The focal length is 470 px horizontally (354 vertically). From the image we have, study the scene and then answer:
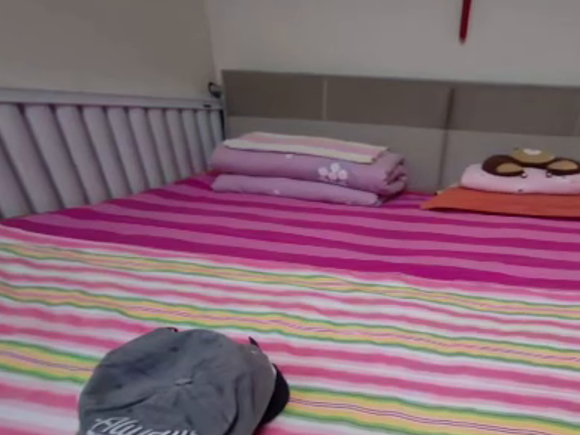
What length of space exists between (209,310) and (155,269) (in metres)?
0.270

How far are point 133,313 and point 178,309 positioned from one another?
7.1cm

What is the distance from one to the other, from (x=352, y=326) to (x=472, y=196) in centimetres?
110.6

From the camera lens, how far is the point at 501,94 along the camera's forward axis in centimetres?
199.5

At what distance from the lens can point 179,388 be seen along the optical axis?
47.9 cm

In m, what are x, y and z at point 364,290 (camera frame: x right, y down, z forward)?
(0.142, 0.182, 0.904)

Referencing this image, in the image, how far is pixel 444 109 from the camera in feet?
6.918

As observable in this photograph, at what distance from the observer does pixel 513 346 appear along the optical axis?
63.9 cm

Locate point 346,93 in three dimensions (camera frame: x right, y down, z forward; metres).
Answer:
(0.264, -0.651, 2.232)

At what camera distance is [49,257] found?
1182 millimetres

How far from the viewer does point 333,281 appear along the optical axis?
3.148 ft

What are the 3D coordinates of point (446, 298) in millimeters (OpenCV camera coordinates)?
(298, 197, 862)

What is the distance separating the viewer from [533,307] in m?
0.804

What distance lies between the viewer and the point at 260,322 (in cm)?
78.8

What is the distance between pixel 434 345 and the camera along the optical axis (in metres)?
0.664
